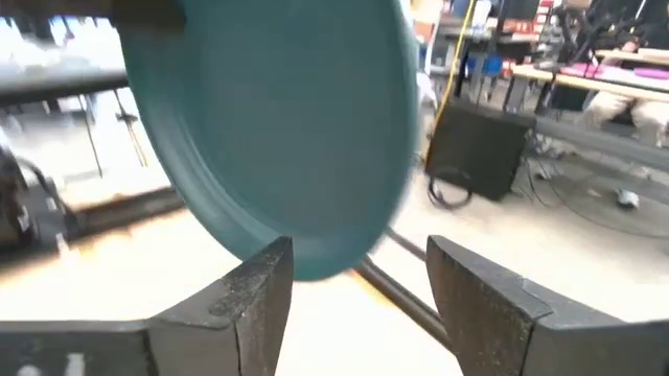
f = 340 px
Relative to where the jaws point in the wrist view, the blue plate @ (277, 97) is 0.04 metres up.
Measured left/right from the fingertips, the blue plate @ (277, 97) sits 0.04 metres left.
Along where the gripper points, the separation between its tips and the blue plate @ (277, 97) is 0.08 metres.
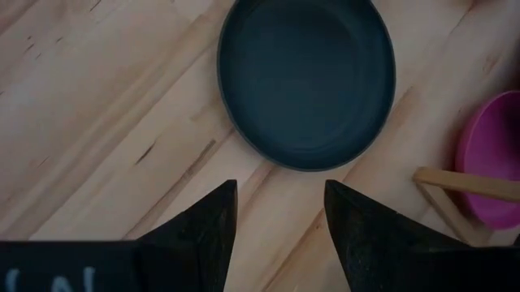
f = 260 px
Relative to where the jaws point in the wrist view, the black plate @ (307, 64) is 0.04 metres up.
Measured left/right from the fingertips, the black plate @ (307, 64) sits 0.04 metres right.
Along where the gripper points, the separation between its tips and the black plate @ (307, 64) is 0.19 metres.
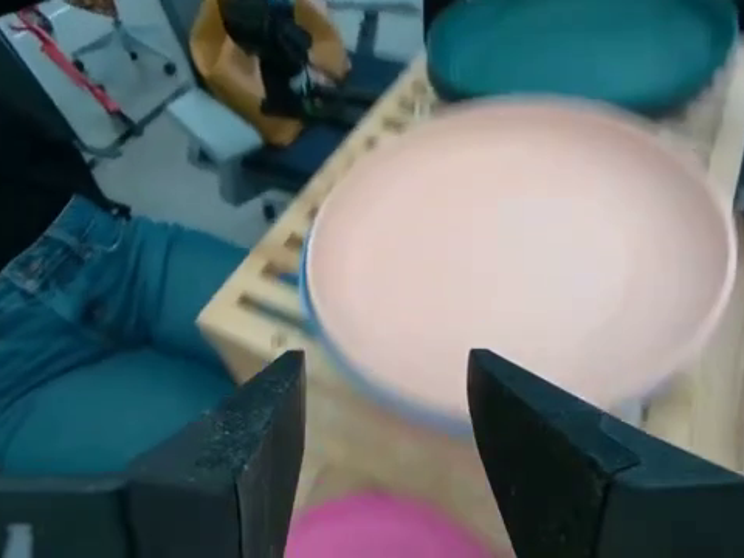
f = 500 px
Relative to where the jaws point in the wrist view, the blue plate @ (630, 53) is 0.08 metres up.
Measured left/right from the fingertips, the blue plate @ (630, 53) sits 0.19 metres right.
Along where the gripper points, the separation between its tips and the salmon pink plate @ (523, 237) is 0.16 metres.
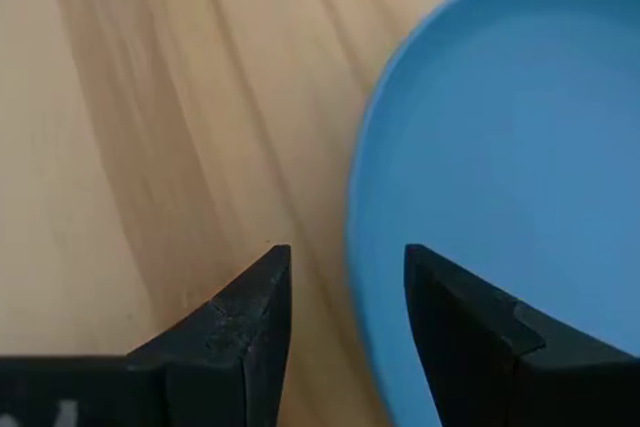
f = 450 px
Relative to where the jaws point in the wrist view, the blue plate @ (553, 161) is 0.01 metres up.
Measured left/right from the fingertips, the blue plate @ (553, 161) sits 0.07 metres right.
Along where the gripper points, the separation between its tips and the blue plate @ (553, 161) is 0.05 metres.
